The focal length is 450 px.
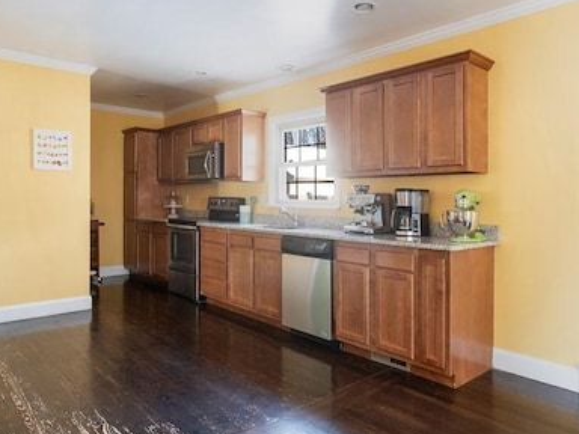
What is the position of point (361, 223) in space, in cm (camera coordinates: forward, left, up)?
(388, -63, -6)

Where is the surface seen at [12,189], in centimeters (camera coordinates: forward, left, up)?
(470, 270, 28)

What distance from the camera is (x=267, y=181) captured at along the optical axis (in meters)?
5.45

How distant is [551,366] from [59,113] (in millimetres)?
5055

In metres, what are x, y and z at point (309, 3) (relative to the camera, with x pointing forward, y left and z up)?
(3.13, -0.15, 1.49)

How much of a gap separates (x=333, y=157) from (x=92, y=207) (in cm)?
429

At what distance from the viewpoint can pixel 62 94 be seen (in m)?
4.93

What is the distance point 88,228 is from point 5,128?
1.25 meters

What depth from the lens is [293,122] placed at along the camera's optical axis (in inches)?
200

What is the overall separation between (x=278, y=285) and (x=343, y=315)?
0.86m

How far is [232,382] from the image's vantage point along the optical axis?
10.1ft

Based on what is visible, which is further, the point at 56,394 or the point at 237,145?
the point at 237,145

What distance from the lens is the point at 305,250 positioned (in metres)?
3.87

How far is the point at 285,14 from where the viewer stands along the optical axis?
3335mm

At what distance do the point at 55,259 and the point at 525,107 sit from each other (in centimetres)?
469

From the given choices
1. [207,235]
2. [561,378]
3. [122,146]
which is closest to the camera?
[561,378]

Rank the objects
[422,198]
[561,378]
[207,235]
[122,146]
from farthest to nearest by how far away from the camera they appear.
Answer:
[122,146]
[207,235]
[422,198]
[561,378]

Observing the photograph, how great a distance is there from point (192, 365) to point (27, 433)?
1.12 meters

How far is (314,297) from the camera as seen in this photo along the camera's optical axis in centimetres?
380

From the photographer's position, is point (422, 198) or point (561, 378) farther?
point (422, 198)

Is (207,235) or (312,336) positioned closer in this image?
(312,336)

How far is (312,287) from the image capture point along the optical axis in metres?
3.81

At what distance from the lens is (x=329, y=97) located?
161 inches
